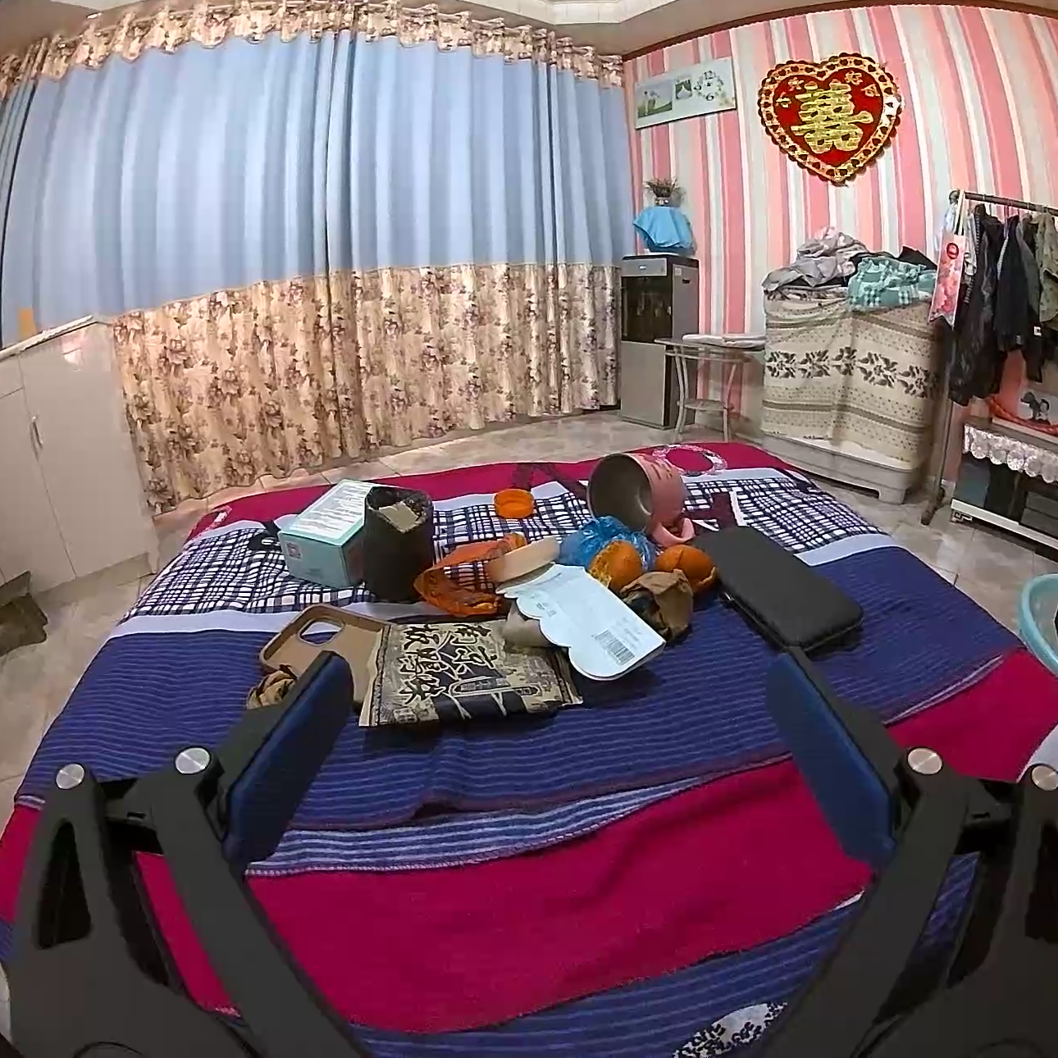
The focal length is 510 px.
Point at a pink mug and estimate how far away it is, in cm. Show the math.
Location: (636, 490)
Endpoints: (593, 471), (682, 512)
Apparent size = √((682 - 593)² + (512 - 471)²) = 98 px
Real size ≈ 8.9 cm
Depth = focal length · real size / apparent size = 510 · 8.9 / 98 = 46.3 cm
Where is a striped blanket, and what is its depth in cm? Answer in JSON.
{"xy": [654, 771], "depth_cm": 22.6}
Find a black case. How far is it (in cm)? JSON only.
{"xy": [795, 608], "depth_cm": 32.3}
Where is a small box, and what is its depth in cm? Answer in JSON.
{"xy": [321, 541], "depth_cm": 36.9}
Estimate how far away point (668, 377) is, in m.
2.749
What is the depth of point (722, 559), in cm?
38.6
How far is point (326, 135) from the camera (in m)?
1.686
